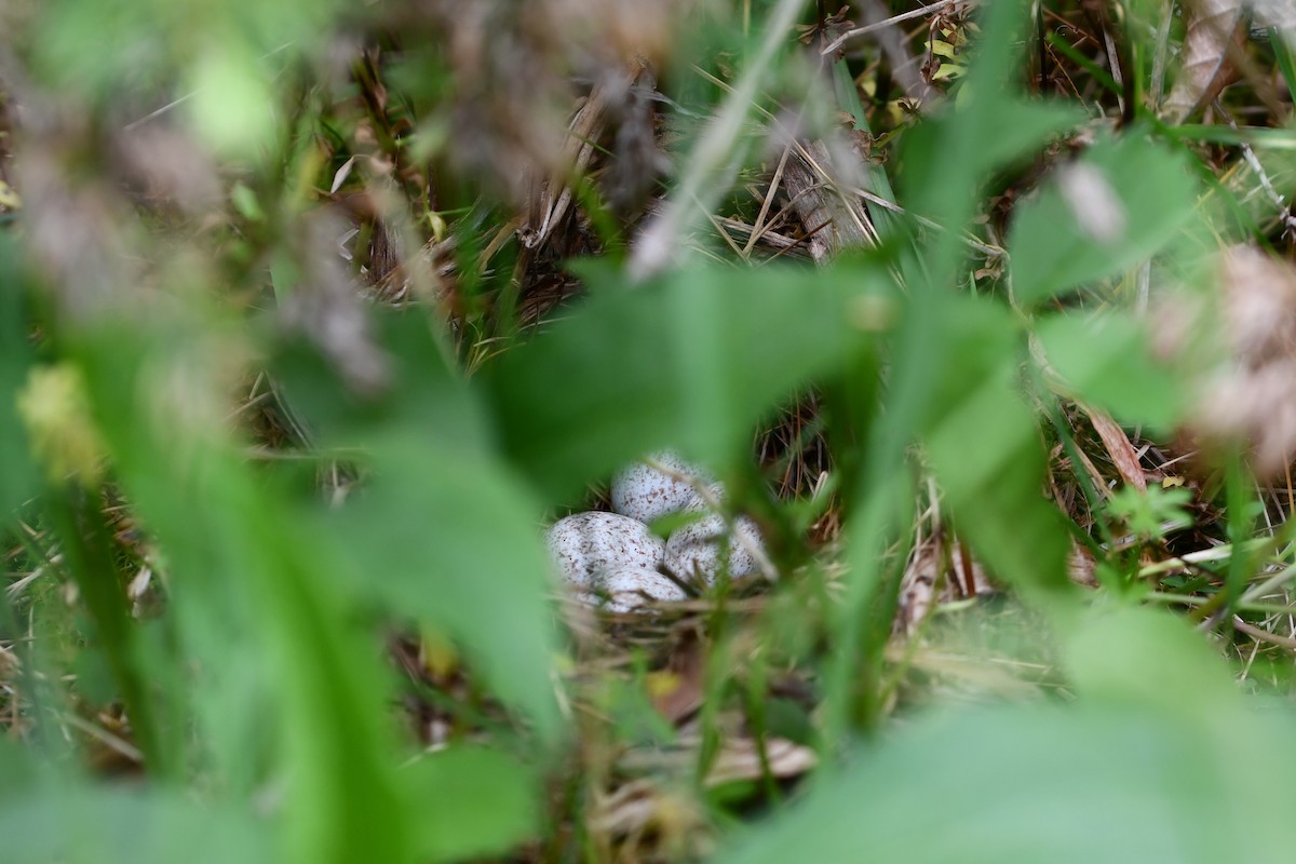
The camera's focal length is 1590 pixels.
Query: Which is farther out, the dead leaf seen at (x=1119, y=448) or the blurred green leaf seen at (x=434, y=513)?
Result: the dead leaf
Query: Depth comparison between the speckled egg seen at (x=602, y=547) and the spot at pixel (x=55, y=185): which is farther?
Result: the speckled egg seen at (x=602, y=547)
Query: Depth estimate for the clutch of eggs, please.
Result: ~10.3 inches
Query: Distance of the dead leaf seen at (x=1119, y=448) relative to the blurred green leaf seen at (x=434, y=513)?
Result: ~5.3 inches
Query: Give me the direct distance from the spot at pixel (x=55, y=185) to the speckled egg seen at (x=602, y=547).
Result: ~5.2 inches
